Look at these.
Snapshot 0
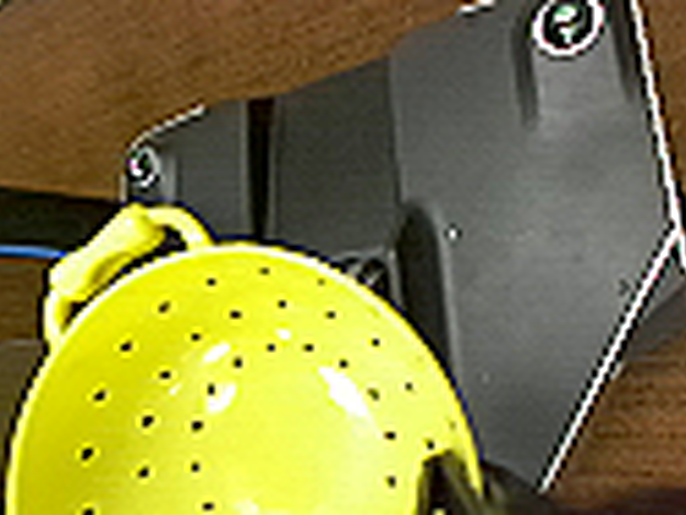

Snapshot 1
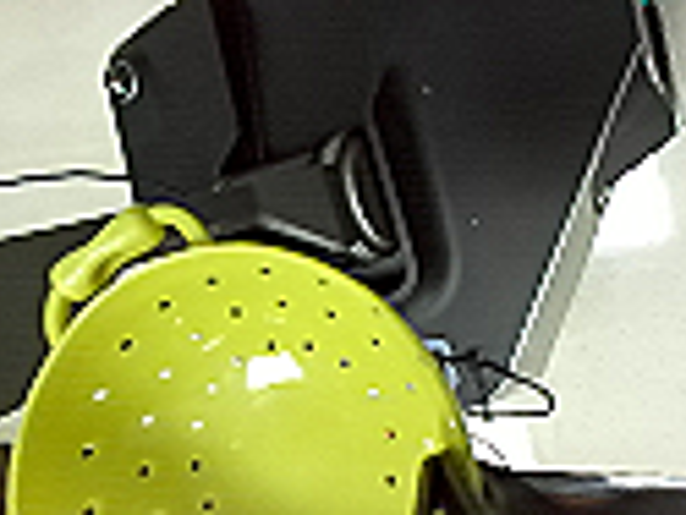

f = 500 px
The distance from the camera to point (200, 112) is 63 centimeters.
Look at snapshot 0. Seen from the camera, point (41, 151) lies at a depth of 119 centimeters.
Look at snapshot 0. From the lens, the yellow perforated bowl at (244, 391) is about 15 centimeters away.
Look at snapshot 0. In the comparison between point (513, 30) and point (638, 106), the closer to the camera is point (638, 106).
